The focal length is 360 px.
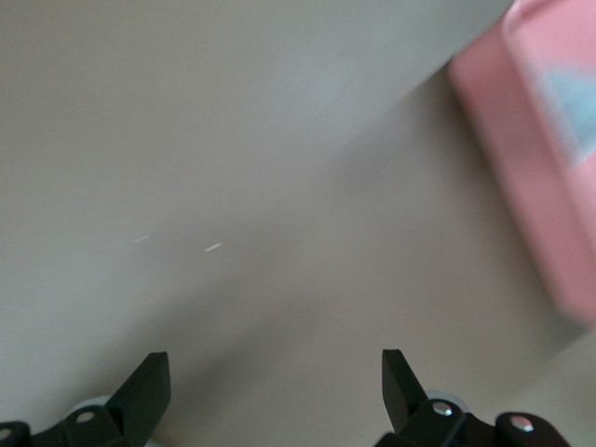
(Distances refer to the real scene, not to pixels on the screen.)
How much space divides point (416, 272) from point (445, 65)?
7.99 inches

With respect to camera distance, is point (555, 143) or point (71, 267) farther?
point (71, 267)

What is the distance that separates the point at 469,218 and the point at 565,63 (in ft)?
0.585

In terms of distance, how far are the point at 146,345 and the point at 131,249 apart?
0.096m

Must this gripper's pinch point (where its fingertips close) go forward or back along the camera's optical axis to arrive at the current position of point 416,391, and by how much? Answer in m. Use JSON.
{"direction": "back", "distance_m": 0.049}

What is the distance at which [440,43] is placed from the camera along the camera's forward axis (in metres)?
0.339

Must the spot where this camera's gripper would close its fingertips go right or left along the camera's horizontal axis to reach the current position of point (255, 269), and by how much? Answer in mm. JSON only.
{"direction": "left", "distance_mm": 32}

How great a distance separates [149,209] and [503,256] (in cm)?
35.7

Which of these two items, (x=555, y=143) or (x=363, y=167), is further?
(x=363, y=167)

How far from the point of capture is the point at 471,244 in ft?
1.211

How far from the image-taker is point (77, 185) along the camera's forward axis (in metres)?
0.322

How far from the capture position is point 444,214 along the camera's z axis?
1.187 feet

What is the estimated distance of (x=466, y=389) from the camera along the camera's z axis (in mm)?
391

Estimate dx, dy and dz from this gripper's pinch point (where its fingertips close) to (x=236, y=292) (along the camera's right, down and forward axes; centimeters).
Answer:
(-5.1, 0.6, 18.6)

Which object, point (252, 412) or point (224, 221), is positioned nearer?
point (224, 221)

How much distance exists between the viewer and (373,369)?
1.234 feet

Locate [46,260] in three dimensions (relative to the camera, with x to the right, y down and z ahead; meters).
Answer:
(-0.233, 0.032, 0.327)

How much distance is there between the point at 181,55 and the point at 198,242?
0.554 ft

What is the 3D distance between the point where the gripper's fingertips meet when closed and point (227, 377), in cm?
22.6

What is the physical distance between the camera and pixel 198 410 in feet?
1.181

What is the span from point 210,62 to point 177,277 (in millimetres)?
200

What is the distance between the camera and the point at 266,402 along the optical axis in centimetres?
36.8

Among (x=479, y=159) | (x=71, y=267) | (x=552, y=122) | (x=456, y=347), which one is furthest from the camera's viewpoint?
(x=456, y=347)

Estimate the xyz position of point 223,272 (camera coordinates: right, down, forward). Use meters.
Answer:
(-0.074, 0.046, 0.346)

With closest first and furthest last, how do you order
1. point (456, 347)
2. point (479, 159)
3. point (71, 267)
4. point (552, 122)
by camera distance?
point (552, 122), point (71, 267), point (479, 159), point (456, 347)

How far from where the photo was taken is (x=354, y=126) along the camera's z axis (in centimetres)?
34.1

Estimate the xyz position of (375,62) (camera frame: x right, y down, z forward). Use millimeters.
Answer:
(71, -152, 335)
